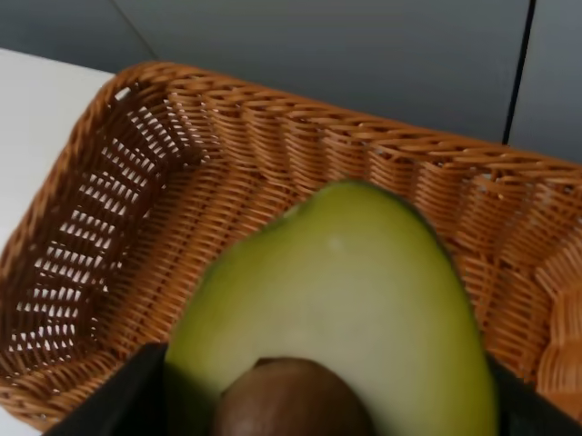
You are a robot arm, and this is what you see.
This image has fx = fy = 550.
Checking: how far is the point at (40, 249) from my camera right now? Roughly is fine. Its depth is about 32 cm.
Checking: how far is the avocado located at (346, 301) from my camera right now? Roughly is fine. Its depth is about 8 cm.
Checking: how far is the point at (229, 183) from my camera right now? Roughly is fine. Its depth is about 36 cm.
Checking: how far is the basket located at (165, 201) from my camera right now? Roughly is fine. Its depth is about 37 cm.
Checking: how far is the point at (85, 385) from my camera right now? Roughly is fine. Its depth is about 30 cm.
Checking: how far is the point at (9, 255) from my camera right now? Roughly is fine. Its depth is about 30 cm.
